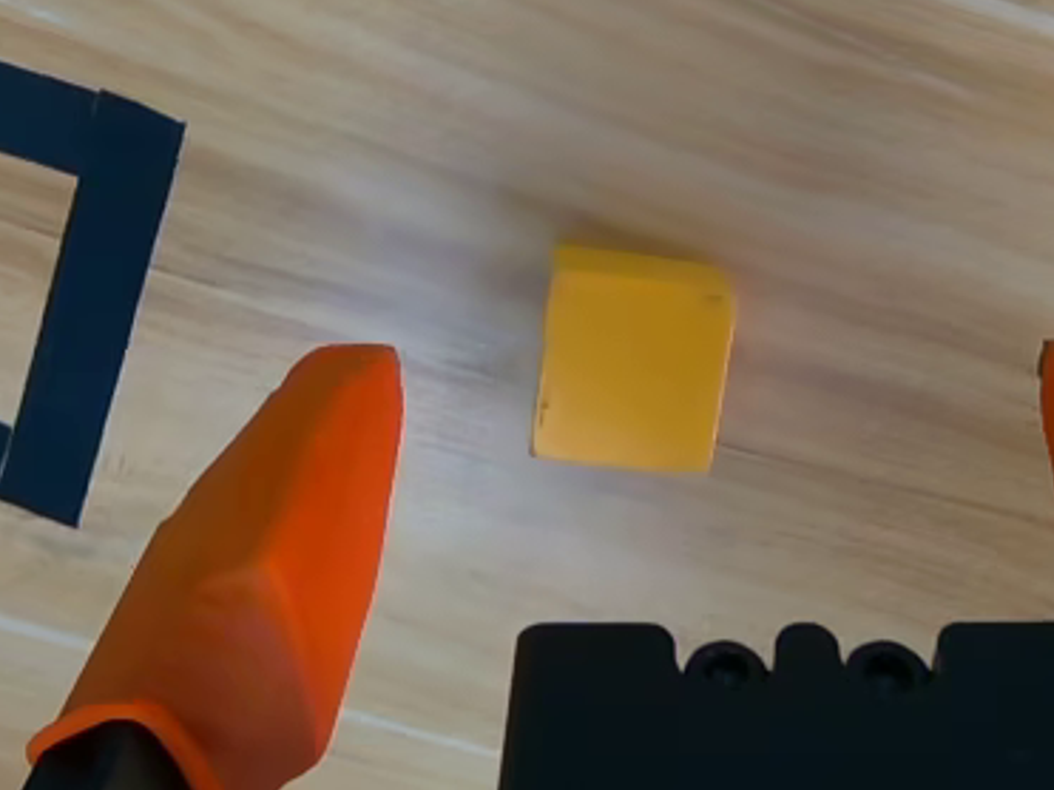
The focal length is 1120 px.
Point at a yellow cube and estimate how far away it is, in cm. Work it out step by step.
Pixel: (632, 356)
Edge pixels: (542, 349), (725, 372)
Span in pixels = sqrt((725 - 542)**2 + (372 - 349)**2) = 184 px
Physical span ~ 3.8 cm
Distance = focal length * physical span / span in pixels = 1120 * 3.8 / 184 = 23.1 cm
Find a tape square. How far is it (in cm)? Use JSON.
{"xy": [89, 305], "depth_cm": 25.8}
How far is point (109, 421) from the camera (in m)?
0.264
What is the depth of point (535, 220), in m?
0.261
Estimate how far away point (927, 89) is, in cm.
26.2
